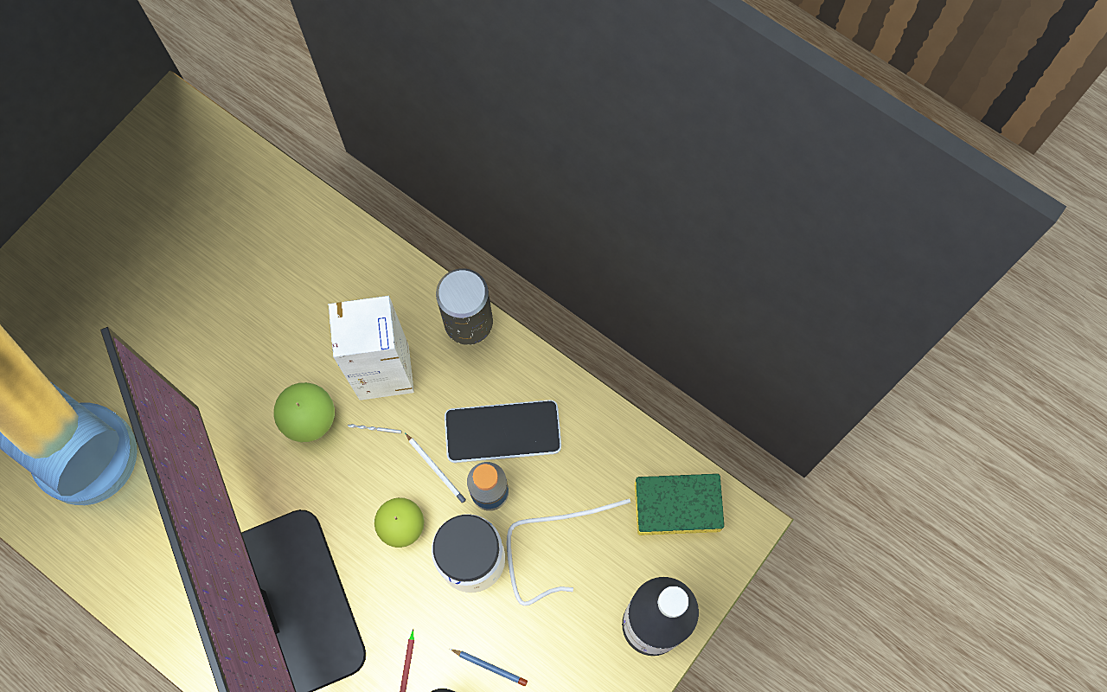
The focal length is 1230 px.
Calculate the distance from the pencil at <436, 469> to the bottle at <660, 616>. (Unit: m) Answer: 0.42
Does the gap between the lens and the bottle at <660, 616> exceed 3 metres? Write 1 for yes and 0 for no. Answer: 0
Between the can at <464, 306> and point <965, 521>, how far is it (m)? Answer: 1.19
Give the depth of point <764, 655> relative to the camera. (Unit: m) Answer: 2.19
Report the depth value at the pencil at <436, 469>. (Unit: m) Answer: 1.59
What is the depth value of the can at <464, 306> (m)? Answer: 1.53
